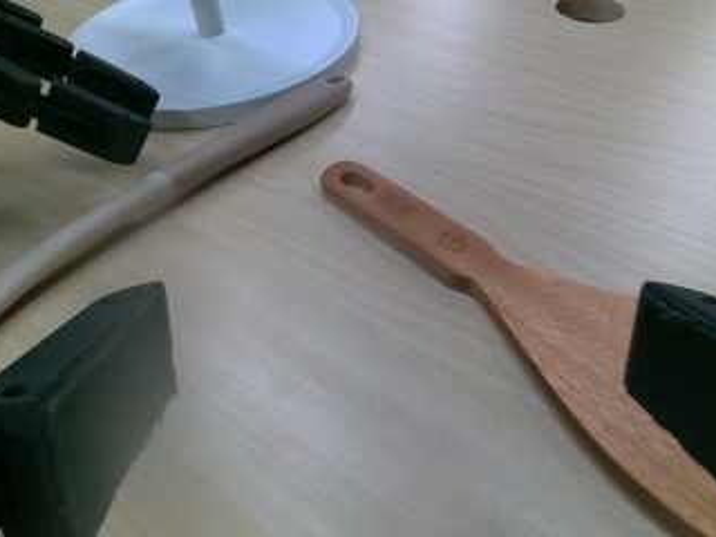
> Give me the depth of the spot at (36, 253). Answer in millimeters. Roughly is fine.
About 205 millimetres from the camera.
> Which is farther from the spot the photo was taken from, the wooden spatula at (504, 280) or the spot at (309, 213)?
The spot at (309, 213) is further away.
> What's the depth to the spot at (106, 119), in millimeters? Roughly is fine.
Around 204 millimetres.
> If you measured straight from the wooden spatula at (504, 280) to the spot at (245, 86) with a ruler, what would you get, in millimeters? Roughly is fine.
I'd say 195 millimetres.
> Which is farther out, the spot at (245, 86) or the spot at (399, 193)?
It would be the spot at (245, 86).
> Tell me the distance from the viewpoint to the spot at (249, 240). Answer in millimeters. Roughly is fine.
Its depth is about 222 millimetres.
